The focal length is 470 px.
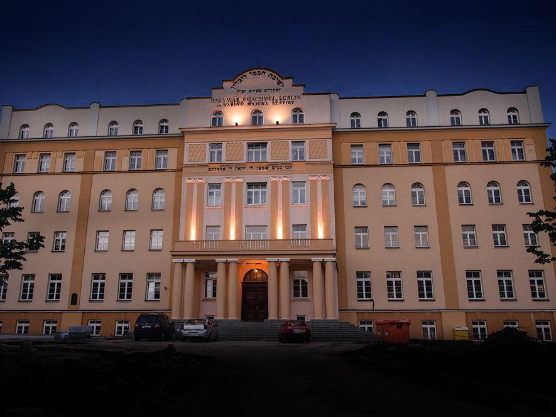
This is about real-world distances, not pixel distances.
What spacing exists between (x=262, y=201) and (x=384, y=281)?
10.8m

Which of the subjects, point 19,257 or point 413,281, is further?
point 413,281

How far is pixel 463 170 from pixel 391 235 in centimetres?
755

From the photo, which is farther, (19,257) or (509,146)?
(509,146)

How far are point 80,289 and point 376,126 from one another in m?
26.2

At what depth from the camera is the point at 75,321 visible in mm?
34250

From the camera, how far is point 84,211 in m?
36.8

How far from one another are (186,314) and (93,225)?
11.0m

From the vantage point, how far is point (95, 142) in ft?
126

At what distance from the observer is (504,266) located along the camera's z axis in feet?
112

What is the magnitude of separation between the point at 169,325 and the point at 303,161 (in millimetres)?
16476

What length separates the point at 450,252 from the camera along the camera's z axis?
34.5m

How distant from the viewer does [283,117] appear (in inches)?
1491

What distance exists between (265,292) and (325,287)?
495cm

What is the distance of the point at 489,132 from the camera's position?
3689cm

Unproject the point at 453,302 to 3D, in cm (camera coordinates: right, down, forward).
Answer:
(1248, 667, 3367)

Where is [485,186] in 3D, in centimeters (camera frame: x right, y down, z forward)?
(1564, -163, 3577)

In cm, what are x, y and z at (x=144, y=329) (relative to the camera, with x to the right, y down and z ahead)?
(-693, 626, 2407)

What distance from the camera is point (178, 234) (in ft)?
117

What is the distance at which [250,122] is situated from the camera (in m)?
37.9
